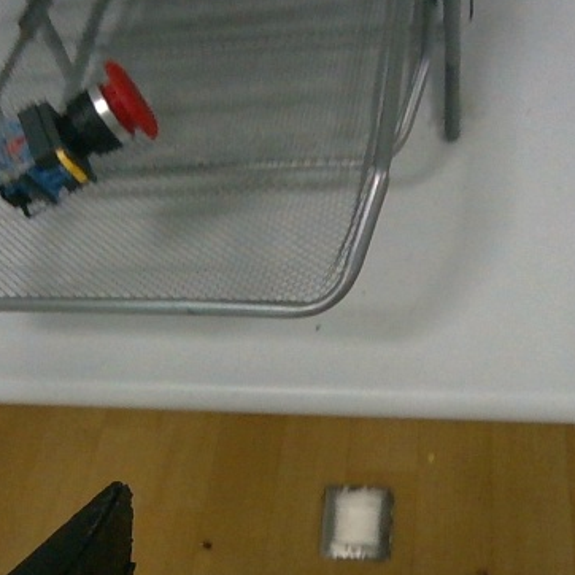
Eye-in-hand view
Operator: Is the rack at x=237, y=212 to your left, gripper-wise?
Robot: Yes
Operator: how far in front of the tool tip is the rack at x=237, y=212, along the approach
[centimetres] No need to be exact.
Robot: 30
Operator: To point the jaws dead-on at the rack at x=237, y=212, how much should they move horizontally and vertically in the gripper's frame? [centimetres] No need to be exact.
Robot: 6 left, 5 down
